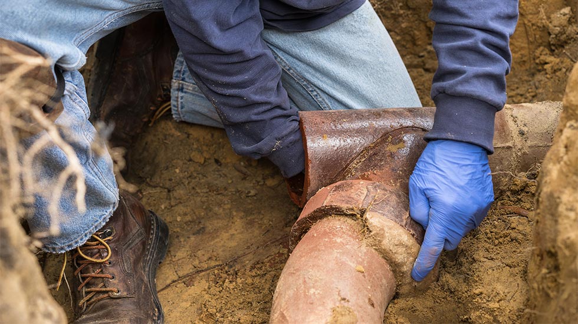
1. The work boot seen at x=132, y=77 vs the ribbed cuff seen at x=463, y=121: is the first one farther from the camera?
Yes
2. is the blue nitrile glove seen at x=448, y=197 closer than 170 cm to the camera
Yes
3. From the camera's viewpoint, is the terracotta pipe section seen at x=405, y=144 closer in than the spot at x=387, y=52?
Yes
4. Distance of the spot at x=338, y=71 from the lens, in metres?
The spot at x=338, y=71 has a depth from the camera of 1.190 m.
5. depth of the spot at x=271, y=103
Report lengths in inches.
The spot at x=271, y=103 appears at a camera distance of 42.2 in.
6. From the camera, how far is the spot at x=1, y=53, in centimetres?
The spot at x=1, y=53 is at a depth of 87.8 cm.
